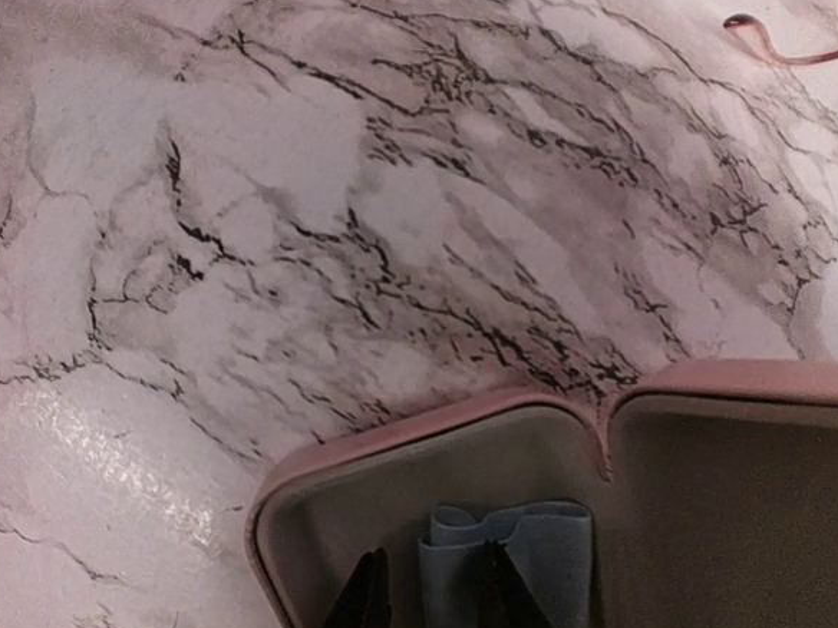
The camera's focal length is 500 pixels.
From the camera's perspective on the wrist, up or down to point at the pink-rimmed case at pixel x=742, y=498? The answer is up.
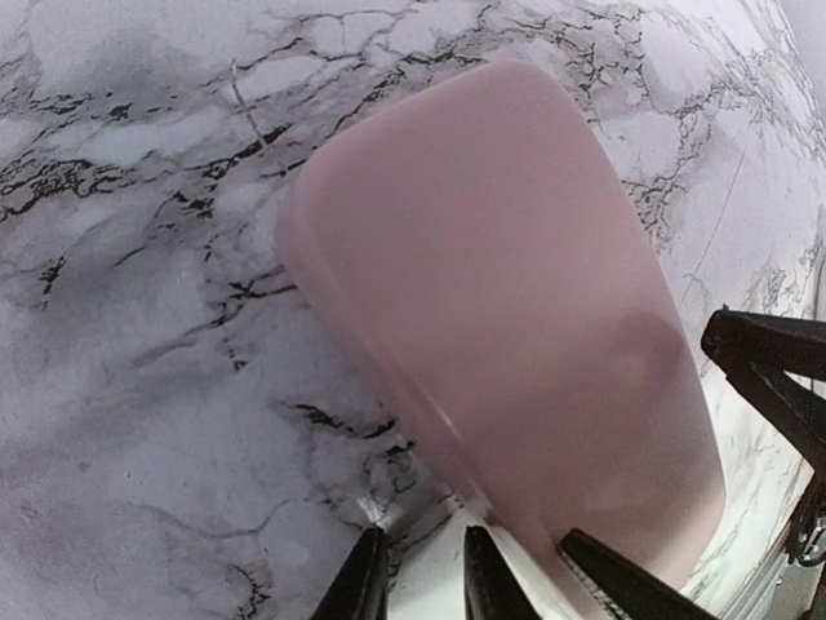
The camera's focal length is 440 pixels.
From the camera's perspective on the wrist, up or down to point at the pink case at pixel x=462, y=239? The answer is up.
